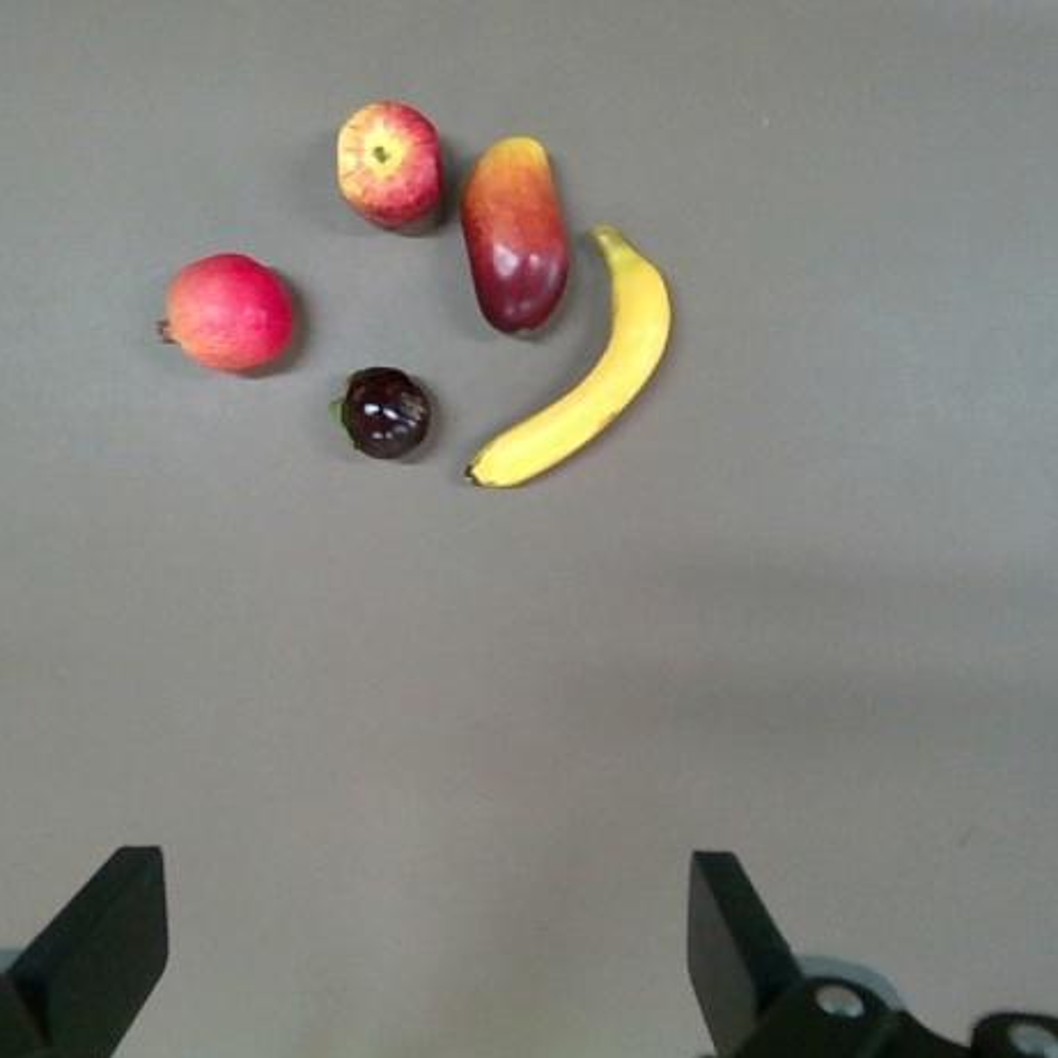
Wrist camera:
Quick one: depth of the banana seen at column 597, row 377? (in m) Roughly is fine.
0.58 m
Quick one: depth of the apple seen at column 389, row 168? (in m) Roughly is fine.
0.54 m
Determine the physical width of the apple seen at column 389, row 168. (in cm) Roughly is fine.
7 cm
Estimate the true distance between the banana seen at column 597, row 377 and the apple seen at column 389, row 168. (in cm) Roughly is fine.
18 cm
